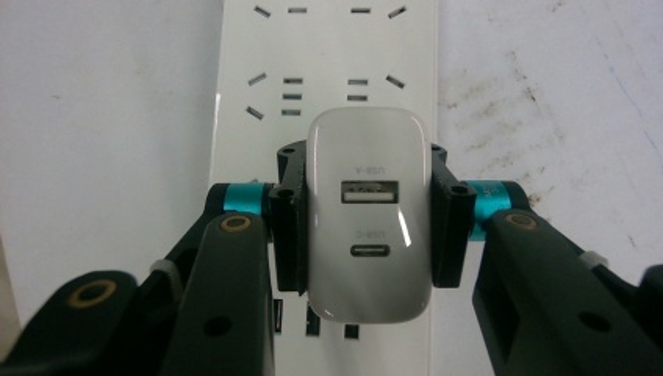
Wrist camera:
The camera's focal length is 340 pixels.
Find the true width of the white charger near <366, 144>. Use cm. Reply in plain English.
For the white charger near <366, 144>, the width is 3.3 centimeters.
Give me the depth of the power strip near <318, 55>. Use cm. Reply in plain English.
From where the picture was taken, the power strip near <318, 55> is about 13.3 centimeters away.
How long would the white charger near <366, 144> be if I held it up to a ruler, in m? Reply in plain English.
Taking its longest dimension, the white charger near <366, 144> measures about 0.059 meters.
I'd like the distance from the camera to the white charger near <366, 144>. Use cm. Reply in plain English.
The white charger near <366, 144> sits 9.5 centimeters from the camera.
